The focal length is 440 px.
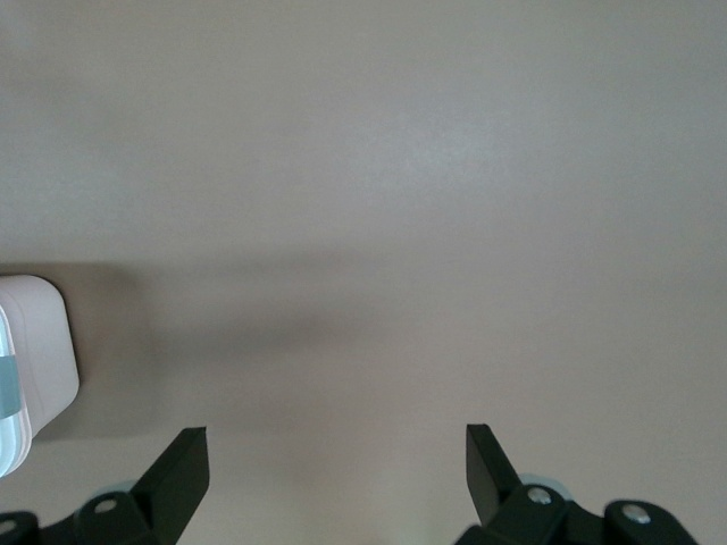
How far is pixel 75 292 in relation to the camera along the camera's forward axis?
0.60 m

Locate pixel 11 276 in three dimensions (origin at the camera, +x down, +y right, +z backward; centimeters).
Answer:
(0.3, -48.4, -59.4)

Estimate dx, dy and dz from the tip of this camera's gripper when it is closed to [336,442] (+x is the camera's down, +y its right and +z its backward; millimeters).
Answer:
(184, -32, -473)

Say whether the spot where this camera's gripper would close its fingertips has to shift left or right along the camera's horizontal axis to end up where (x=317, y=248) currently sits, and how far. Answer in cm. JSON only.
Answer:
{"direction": "left", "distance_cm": 5.5}

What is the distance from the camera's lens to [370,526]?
661 millimetres

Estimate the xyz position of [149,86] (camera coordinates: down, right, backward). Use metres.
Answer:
(-0.239, -0.277, -0.556)

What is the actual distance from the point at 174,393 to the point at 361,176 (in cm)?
40.4

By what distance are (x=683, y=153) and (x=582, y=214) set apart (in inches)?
5.83

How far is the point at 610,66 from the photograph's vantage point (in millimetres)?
549

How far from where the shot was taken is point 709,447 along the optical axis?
636 mm

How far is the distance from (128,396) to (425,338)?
16.97 inches

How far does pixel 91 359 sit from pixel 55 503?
240mm

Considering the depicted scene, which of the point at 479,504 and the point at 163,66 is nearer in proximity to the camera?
the point at 479,504

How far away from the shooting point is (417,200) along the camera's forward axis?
0.58m

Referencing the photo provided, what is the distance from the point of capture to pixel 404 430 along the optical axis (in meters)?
0.63

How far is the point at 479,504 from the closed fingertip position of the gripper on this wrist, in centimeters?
5.6

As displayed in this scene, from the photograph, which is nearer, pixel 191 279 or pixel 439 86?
pixel 439 86

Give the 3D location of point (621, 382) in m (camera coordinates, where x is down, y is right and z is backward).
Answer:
(0.153, 0.363, -0.620)

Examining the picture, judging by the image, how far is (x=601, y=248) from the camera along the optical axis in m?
0.59

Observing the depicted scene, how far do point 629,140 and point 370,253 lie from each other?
36.7 centimetres

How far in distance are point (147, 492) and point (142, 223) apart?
0.54 metres

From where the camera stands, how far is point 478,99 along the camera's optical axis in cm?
55.7

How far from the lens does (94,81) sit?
55.5 centimetres

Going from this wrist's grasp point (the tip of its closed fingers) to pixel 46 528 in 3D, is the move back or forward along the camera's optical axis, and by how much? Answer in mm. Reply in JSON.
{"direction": "back", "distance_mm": 58}

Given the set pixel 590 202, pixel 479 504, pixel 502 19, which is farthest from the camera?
pixel 590 202

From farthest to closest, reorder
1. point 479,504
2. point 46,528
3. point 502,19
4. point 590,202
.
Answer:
point 590,202 > point 502,19 > point 479,504 > point 46,528

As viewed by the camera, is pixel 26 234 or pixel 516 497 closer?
pixel 516 497
